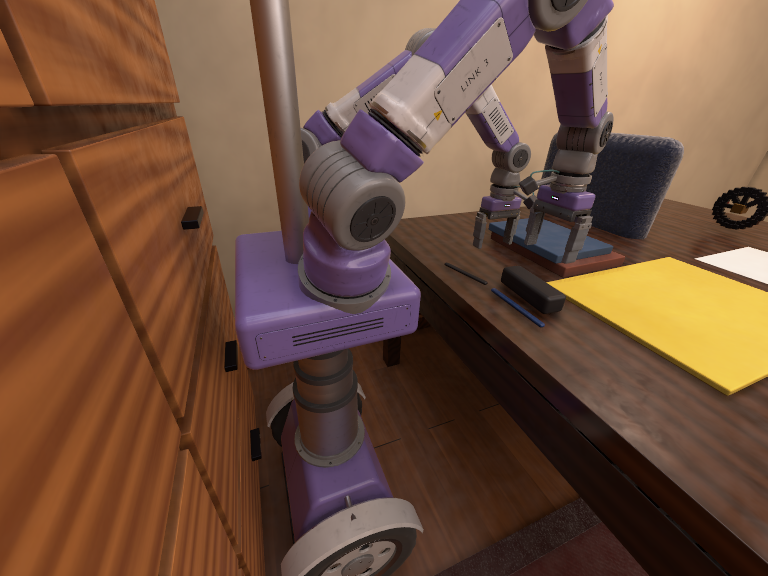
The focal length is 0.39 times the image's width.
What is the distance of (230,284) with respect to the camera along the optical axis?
146.9 cm

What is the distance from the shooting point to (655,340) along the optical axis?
26.68 inches

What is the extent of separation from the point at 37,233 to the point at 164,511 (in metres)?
0.27

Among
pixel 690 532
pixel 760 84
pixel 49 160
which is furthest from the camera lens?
pixel 760 84

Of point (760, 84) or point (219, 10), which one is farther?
point (760, 84)

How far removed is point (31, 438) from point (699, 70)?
3054 millimetres

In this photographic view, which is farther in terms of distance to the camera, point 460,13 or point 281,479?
point 281,479

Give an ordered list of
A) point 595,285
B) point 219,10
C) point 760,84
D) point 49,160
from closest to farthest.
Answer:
point 49,160 → point 595,285 → point 219,10 → point 760,84

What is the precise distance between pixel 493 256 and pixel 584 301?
333mm

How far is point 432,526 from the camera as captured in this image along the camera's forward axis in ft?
3.43

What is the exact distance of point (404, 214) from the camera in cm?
163.5

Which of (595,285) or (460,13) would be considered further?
(595,285)

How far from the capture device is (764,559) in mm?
359

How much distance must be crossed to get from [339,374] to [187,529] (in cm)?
40.1

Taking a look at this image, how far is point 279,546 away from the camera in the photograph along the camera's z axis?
0.99 metres

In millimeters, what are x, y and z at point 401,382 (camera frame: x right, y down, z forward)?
(87, 469, 1588)

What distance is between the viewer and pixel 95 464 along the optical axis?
0.711ft

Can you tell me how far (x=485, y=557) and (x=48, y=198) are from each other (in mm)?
1262

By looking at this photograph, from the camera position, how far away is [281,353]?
49.2cm

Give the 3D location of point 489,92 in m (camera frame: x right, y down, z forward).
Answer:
(0.220, -0.409, 0.668)

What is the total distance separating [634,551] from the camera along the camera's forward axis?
502 millimetres

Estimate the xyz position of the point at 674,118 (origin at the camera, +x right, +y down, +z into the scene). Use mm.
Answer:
(1846, -1077, 2033)

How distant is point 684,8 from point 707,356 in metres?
2.13
